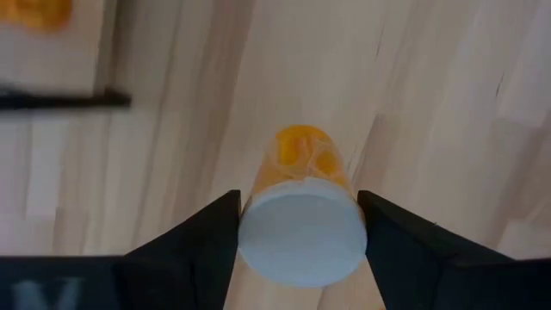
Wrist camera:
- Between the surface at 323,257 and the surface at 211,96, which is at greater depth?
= surface at 211,96
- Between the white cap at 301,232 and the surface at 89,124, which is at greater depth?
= surface at 89,124
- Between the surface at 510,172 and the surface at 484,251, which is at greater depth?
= surface at 510,172
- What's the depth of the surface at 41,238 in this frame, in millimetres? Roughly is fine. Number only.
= 225
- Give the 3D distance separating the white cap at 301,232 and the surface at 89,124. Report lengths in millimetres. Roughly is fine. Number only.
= 196
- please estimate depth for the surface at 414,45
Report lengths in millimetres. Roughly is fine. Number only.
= 207
